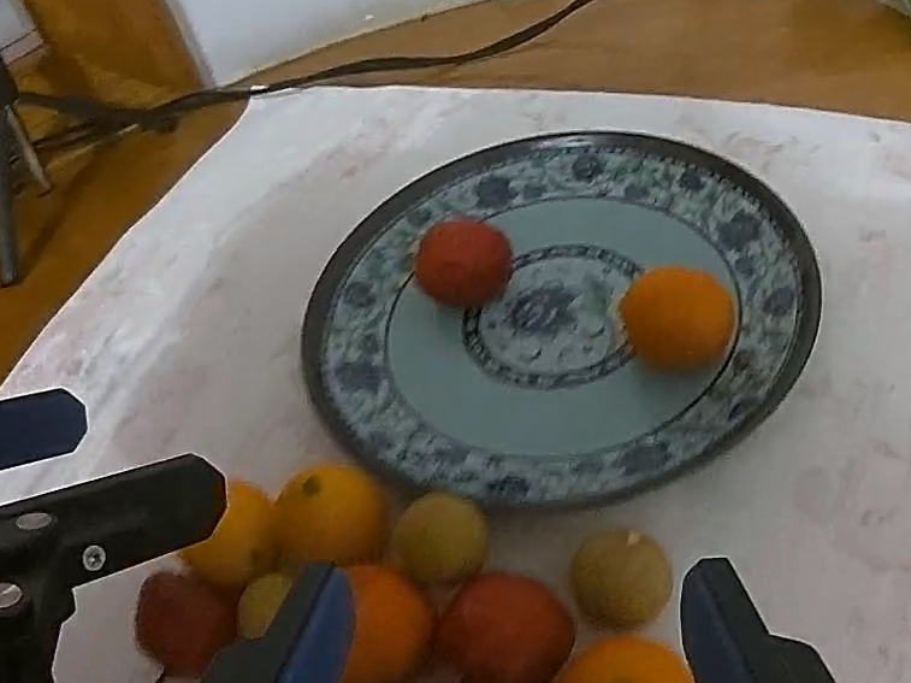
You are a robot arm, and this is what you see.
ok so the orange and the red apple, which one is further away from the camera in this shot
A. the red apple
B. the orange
A
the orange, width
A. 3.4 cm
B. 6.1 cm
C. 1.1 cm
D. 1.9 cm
A
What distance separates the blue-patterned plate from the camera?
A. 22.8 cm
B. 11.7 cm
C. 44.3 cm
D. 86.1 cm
A
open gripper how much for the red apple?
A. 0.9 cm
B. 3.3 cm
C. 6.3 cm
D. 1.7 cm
B
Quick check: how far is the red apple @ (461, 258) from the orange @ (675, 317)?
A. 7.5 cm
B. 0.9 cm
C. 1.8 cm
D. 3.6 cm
A
